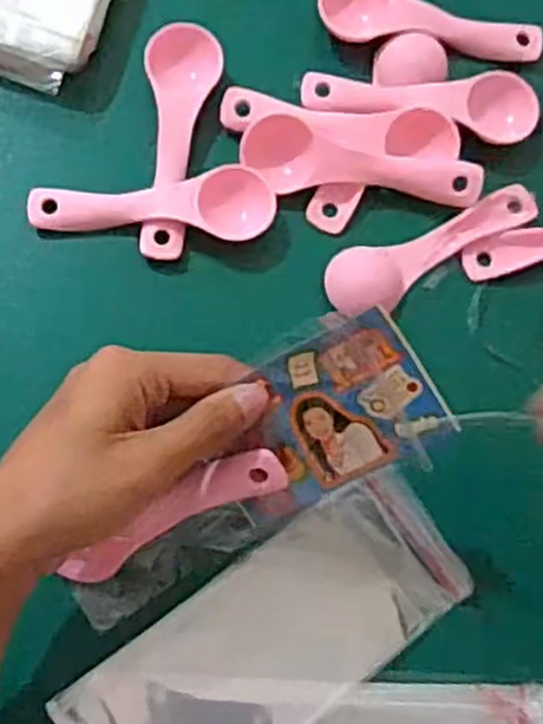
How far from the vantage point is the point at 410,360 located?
11.99 inches

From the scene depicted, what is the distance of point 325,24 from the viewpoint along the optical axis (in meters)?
0.433

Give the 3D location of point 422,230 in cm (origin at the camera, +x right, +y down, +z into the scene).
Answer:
(7.2, -6.2, 41.4)

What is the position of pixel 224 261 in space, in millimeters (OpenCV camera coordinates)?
(-22, -47, 402)

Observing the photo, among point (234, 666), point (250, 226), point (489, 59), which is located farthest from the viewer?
point (489, 59)

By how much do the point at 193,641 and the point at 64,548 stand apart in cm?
9.1

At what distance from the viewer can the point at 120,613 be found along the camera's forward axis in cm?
35.5

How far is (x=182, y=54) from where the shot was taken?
16.24 inches

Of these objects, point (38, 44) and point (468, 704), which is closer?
point (468, 704)

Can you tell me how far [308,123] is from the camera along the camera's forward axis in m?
0.412

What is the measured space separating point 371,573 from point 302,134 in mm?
205

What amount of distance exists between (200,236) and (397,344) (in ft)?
0.452

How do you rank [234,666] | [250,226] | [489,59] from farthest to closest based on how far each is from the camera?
[489,59], [250,226], [234,666]

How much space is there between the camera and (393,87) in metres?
0.423

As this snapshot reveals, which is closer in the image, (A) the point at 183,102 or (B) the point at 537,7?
(A) the point at 183,102

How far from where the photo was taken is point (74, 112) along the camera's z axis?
415 mm

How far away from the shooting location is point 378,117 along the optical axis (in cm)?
41.7

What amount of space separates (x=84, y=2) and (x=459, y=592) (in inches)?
12.60

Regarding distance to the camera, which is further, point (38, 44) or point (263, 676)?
point (38, 44)

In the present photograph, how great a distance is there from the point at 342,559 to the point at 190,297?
0.140 meters

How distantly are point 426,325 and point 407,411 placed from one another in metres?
0.106

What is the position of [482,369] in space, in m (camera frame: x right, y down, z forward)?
(0.099, 0.004, 0.403)

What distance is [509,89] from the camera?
1.395ft
